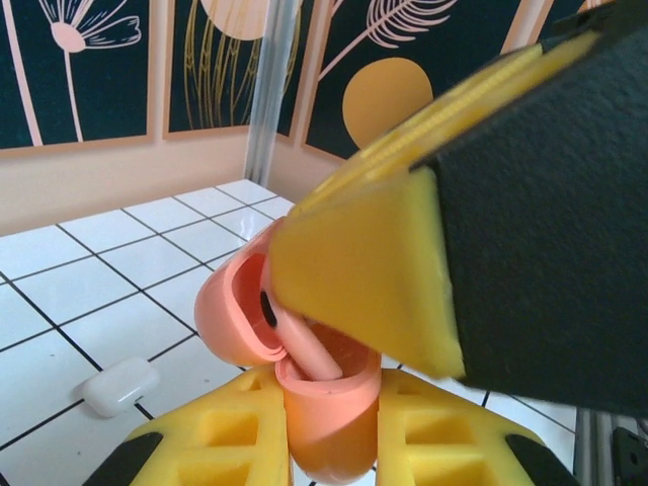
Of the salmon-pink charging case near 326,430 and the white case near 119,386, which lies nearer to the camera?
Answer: salmon-pink charging case
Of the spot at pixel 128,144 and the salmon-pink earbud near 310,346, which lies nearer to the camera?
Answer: salmon-pink earbud near 310,346
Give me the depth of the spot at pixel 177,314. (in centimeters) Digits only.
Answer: 47.3
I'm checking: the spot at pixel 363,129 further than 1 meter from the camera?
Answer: No
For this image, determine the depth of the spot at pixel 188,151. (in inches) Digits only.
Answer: 29.2
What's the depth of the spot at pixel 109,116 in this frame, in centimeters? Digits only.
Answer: 58.6
